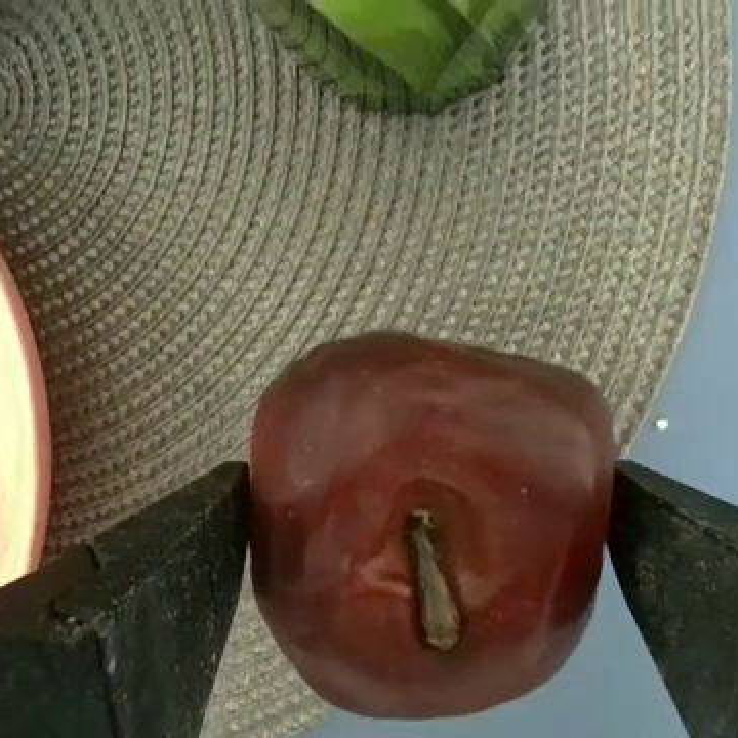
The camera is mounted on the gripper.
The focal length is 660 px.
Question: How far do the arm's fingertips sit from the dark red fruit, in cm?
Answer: 2.1 centimeters.

